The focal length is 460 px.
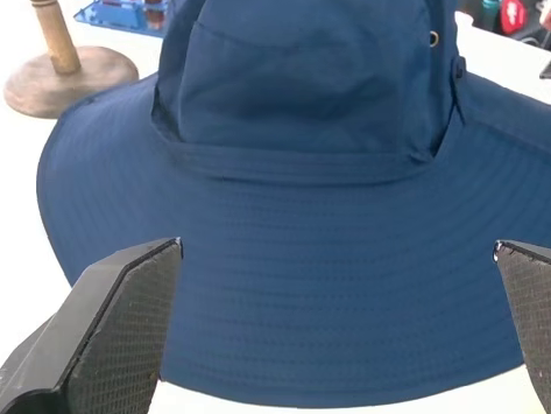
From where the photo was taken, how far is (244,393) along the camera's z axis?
203 mm

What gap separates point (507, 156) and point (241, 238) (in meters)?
0.156

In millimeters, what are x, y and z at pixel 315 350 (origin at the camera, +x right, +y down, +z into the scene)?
(18, 64, 202)

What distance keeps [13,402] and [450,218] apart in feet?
0.677

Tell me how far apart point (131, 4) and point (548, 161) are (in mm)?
523

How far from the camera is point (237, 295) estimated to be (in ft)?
0.675

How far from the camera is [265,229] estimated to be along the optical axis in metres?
0.216

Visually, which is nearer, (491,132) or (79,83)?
(491,132)

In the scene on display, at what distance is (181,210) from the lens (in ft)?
0.735

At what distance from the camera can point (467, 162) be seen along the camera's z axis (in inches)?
9.60

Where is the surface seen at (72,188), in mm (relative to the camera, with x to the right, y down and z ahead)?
(-112, -10, 258)

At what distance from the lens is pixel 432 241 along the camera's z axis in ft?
0.707

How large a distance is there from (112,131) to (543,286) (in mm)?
245

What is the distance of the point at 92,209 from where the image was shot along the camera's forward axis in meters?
0.245

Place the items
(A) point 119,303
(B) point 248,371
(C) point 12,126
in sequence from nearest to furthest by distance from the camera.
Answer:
(A) point 119,303 → (B) point 248,371 → (C) point 12,126

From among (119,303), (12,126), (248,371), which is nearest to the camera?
(119,303)

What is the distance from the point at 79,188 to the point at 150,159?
0.152ft

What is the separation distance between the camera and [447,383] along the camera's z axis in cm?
20.5

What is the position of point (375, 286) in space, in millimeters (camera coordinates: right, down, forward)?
(45, 36, 206)

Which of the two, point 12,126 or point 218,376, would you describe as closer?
point 218,376

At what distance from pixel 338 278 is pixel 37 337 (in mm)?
156

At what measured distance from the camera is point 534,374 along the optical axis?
0.085 metres
